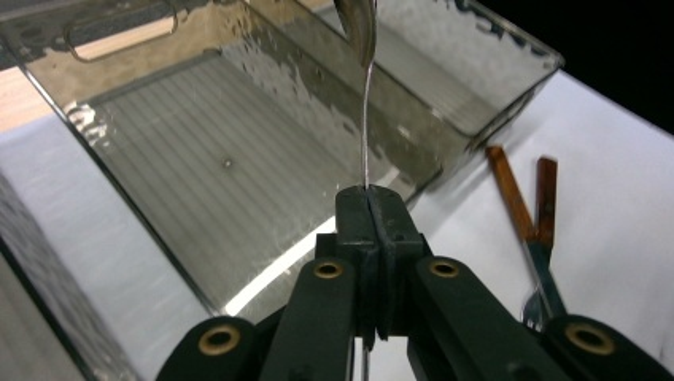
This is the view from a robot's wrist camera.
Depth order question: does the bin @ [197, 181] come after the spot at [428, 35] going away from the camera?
No.
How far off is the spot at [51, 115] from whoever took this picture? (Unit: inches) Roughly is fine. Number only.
11
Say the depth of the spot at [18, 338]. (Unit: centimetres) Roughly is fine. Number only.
19
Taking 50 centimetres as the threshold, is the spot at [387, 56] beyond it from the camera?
No.
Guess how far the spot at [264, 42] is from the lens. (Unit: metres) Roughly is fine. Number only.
0.28
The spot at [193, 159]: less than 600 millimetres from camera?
Yes.
